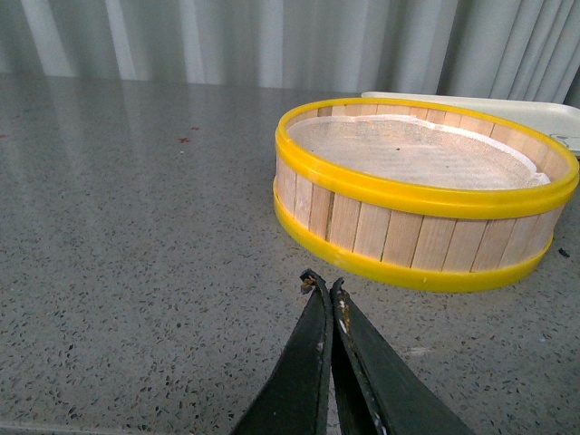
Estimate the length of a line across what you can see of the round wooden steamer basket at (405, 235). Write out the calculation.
Real span ≈ 18.3 cm
Edge pixels: (276, 171), (557, 218)
Span in pixels = sqrt((557 - 276)^2 + (218 - 171)^2) = 285 px
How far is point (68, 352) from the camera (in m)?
0.172
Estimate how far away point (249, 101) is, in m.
0.639
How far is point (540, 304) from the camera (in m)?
0.215
